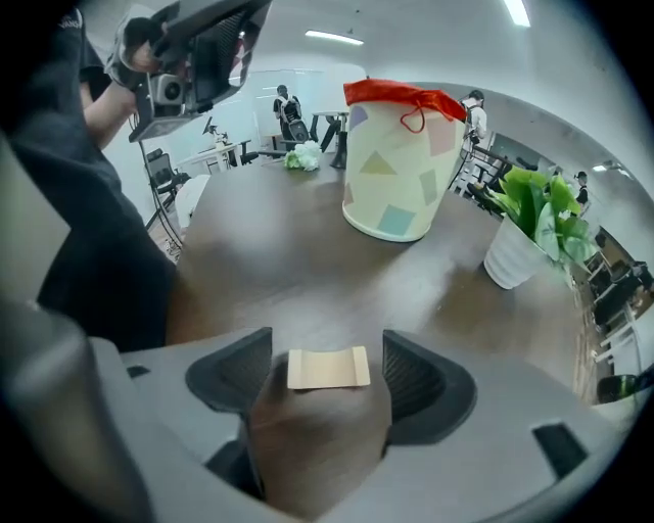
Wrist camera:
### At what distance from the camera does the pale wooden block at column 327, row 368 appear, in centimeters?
approximately 11.7 cm

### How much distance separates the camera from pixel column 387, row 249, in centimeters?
approximately 23.2 cm

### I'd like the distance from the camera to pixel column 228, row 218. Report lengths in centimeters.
approximately 30.4 cm

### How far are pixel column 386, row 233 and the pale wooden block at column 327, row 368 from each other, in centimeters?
approximately 20.5 cm

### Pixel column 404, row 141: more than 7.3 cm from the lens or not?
yep

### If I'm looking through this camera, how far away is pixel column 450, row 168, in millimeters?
approximately 157 mm

